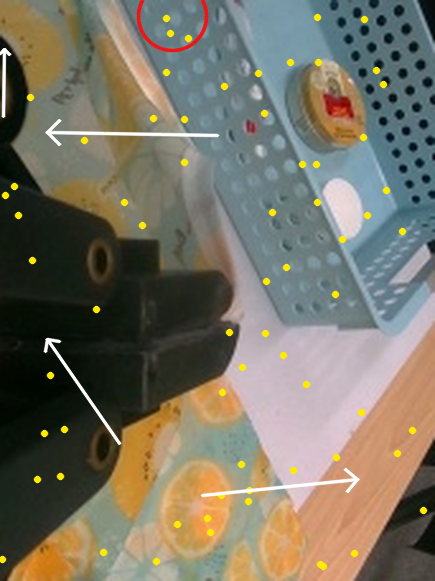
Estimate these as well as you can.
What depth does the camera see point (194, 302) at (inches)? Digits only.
3.8
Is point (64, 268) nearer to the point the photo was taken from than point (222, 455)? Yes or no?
Yes
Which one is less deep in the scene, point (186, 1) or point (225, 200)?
point (186, 1)
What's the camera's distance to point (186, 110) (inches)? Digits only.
13.4
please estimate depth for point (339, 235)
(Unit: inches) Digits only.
12.1
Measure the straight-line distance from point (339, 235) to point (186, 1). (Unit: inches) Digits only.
6.1
